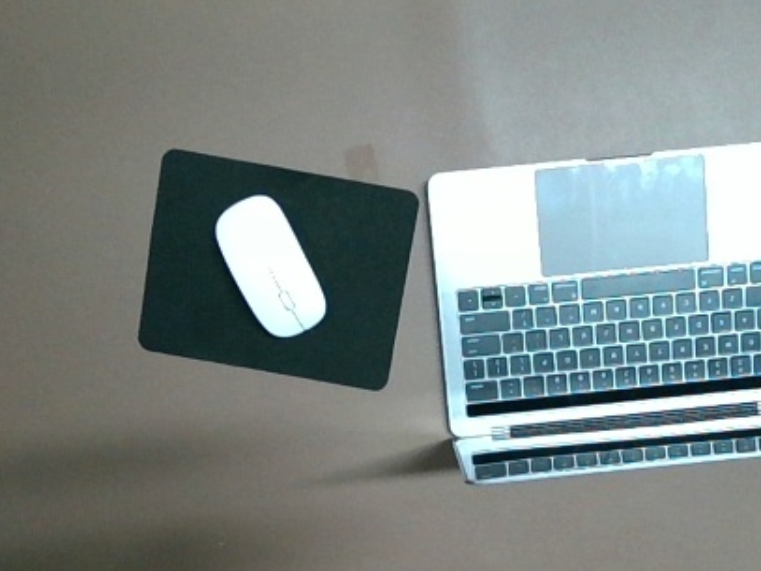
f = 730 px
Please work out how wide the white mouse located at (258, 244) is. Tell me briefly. The white mouse located at (258, 244) measures 2.2 in across.
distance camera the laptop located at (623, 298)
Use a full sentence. Along the camera's viewing axis, the laptop located at (623, 298) is 22.8 in out.
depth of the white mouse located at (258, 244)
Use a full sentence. Seen from the camera, the white mouse located at (258, 244) lies at a depth of 21.9 in.
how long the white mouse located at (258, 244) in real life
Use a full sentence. The estimated length of the white mouse located at (258, 244) is 4.4 in.
